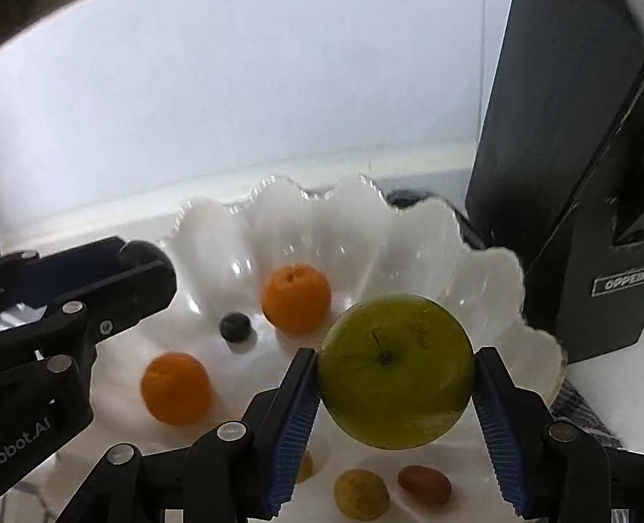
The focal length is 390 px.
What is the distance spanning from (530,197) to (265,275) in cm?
18.6

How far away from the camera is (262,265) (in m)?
0.286

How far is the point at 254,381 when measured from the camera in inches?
9.42

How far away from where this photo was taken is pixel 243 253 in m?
0.287

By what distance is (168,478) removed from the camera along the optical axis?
0.069m

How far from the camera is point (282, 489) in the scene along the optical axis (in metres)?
0.073

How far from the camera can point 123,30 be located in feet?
0.781

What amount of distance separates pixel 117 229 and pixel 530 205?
0.348 metres

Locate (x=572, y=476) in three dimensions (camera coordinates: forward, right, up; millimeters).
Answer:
(53, 44, -41)

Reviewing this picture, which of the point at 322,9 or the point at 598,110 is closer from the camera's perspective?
the point at 598,110

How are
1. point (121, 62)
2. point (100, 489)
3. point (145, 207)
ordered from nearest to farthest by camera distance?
point (100, 489)
point (121, 62)
point (145, 207)

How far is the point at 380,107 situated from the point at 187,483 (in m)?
0.290

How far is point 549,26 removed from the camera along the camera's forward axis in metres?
0.126

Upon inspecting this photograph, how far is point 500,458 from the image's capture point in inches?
2.95

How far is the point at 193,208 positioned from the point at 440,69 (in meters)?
0.214

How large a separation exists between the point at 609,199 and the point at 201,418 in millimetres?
248

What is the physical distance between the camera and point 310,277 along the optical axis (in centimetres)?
24.8

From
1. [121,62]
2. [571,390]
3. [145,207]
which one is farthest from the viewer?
[145,207]

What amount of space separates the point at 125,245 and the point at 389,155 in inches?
9.18

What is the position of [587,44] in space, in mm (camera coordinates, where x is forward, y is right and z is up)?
(103, 93, 80)

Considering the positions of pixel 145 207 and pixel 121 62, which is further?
pixel 145 207

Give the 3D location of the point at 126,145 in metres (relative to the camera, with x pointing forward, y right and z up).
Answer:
(0.306, -0.176, 0.098)

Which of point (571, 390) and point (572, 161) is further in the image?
point (571, 390)
